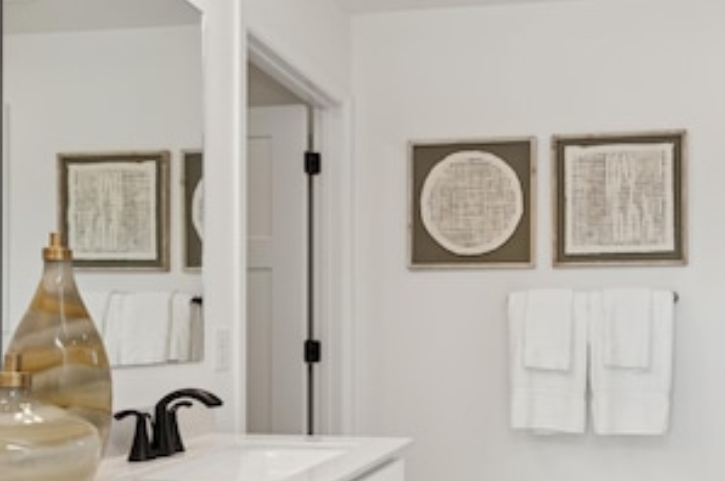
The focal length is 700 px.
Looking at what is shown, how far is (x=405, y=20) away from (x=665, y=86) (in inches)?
42.9

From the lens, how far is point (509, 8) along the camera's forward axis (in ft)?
9.50

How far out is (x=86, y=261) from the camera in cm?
170

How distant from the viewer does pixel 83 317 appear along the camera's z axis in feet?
4.73

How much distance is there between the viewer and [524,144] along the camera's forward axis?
110 inches

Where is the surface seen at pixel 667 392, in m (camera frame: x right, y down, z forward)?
(1.10, 0.54, 2.34)

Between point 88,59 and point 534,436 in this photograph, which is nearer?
point 88,59

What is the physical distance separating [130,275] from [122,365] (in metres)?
0.21

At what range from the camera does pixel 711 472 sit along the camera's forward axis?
7.71ft

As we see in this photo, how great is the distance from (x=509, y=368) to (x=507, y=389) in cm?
10

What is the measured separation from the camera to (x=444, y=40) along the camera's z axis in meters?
2.98

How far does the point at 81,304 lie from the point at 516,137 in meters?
1.84

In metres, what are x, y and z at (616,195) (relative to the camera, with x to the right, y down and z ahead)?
(0.98, -0.18, 2.62)

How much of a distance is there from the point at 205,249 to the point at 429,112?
4.21 ft

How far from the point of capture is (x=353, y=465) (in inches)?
57.0

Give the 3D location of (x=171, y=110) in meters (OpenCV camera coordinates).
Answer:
(-0.44, -0.31, 1.95)

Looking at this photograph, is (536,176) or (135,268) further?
(536,176)

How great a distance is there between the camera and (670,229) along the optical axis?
8.24ft

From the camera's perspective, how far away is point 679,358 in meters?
2.45

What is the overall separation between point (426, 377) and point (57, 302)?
170 centimetres
